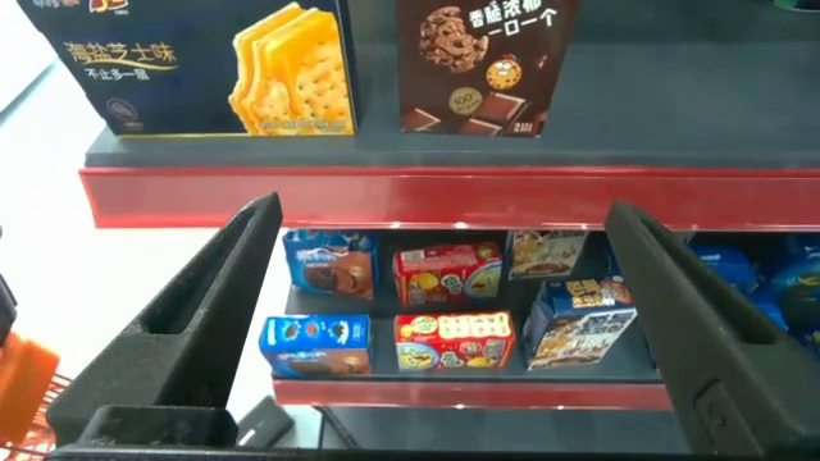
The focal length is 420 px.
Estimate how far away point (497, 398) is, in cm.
57.4
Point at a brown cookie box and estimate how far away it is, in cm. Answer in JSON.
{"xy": [479, 64], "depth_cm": 23.2}
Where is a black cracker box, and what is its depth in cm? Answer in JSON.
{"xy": [213, 64], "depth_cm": 23.9}
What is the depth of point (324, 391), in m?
0.58
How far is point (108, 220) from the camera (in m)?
0.28
